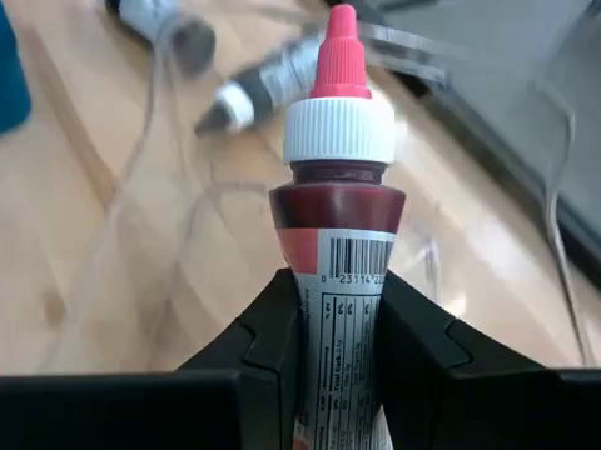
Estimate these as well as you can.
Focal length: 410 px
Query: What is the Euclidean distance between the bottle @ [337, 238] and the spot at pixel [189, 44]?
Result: approx. 0.236 m
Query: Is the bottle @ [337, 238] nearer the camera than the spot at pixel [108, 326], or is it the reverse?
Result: the bottle @ [337, 238]
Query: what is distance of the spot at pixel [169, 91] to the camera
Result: approx. 0.279 m
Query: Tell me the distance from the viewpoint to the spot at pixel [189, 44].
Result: approx. 0.268 m
